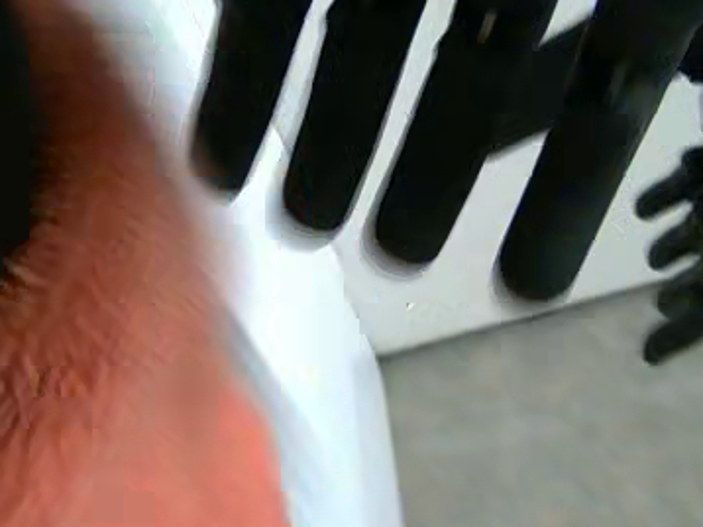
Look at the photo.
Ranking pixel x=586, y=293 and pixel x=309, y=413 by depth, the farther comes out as pixel x=586, y=293.
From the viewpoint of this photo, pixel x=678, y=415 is 79 cm away.
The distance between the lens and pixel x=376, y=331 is 91 cm.
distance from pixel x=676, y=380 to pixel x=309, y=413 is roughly 46 cm
